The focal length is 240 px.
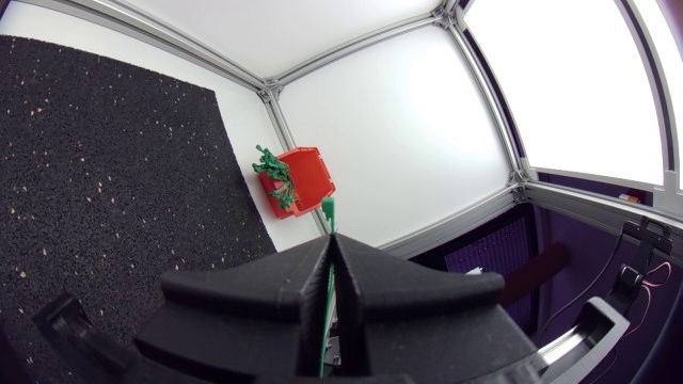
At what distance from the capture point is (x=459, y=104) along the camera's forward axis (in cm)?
75.8

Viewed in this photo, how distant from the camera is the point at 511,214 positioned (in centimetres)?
224.9

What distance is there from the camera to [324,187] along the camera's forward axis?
728mm

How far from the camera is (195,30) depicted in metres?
0.41

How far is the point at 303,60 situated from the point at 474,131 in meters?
0.67

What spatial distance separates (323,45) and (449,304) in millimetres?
847

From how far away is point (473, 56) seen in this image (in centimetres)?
70.5

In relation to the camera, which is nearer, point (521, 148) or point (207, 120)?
point (207, 120)

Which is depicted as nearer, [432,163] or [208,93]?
[208,93]

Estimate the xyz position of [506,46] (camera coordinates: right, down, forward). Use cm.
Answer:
(53.0, -38.6, 51.4)

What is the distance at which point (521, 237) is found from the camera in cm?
215.2

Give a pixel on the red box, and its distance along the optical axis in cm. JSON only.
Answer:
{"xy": [307, 181], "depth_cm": 72.8}

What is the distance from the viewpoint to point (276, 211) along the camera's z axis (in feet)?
1.87

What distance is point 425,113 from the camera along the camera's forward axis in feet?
2.57

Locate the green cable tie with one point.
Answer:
(329, 204)

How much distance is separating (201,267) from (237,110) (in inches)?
17.66

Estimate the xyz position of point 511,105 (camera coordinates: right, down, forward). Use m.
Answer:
(0.615, -0.235, 0.634)

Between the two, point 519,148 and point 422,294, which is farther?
point 519,148

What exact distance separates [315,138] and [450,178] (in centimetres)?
50.6
